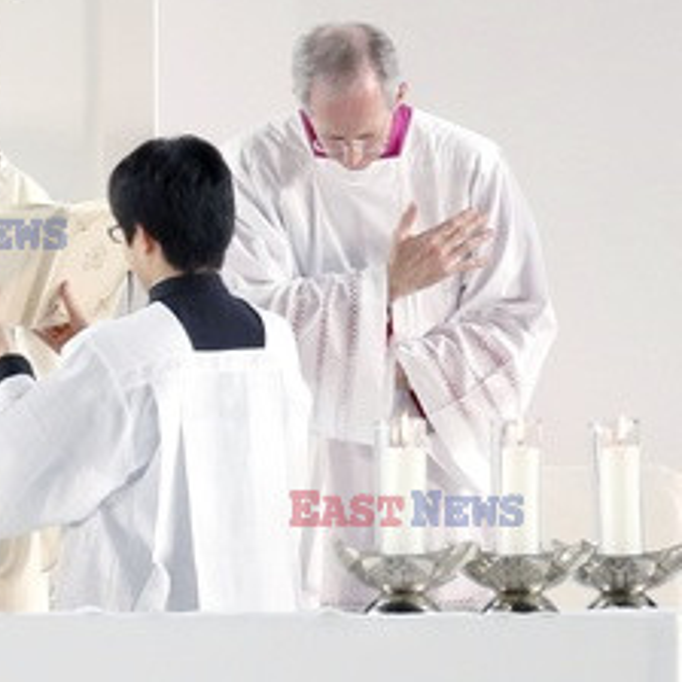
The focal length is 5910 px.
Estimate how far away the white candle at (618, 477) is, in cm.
1063.5
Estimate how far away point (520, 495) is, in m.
10.642
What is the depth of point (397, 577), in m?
10.483
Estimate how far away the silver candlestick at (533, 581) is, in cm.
1043.7
